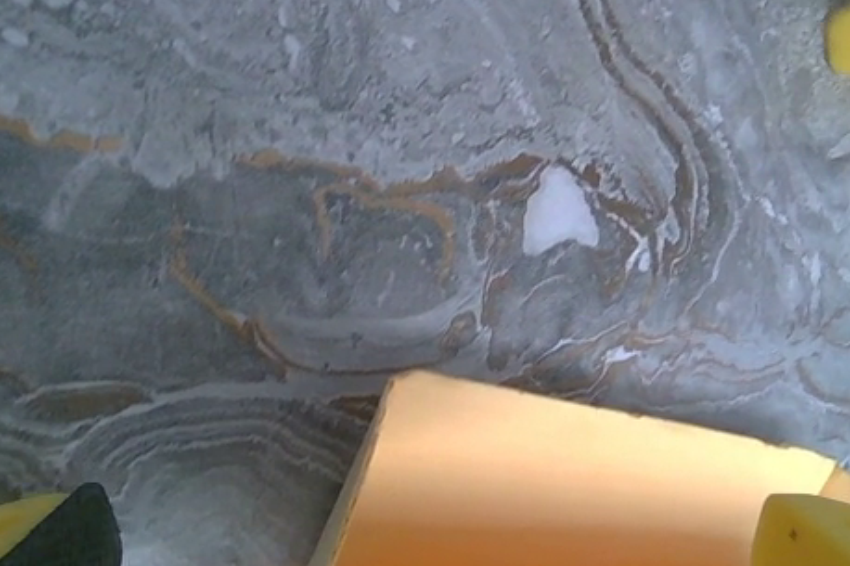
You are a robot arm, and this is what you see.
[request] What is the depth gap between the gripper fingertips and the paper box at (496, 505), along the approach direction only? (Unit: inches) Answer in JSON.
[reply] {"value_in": 1.5}
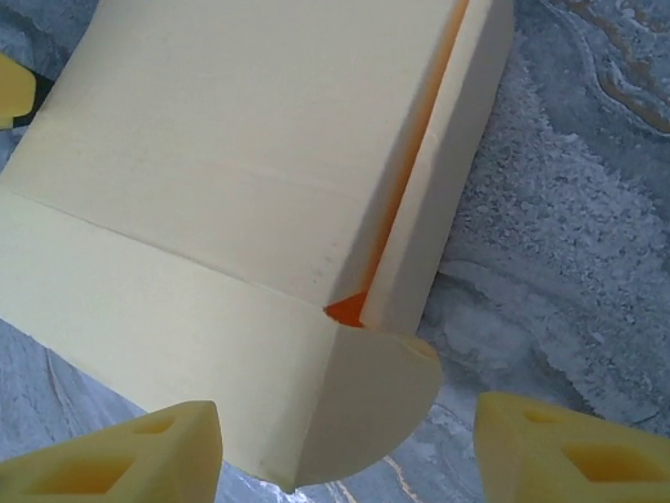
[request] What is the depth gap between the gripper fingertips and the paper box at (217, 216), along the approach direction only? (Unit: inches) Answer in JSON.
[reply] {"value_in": 1.9}
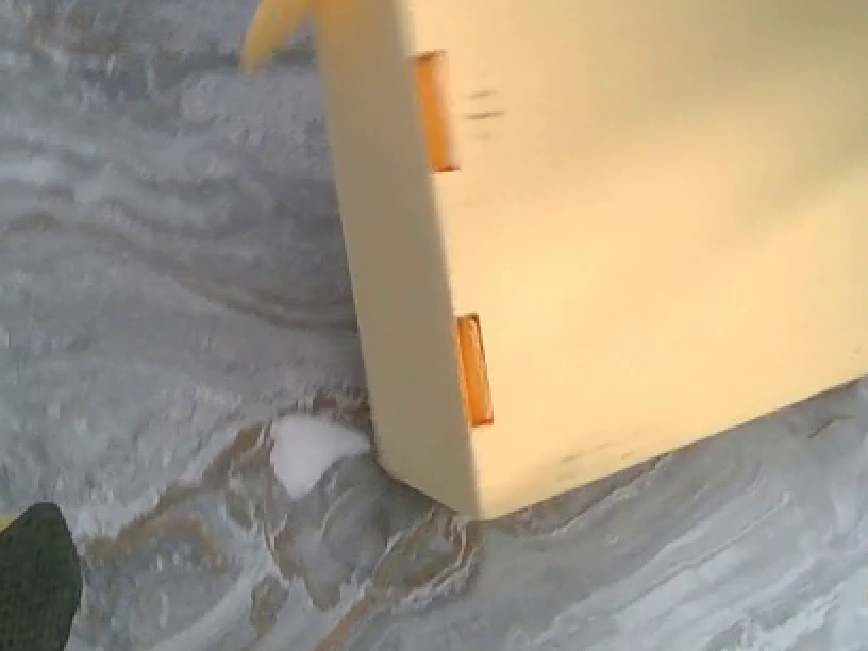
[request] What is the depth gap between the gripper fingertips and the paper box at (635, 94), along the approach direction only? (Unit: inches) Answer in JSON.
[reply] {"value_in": 3.4}
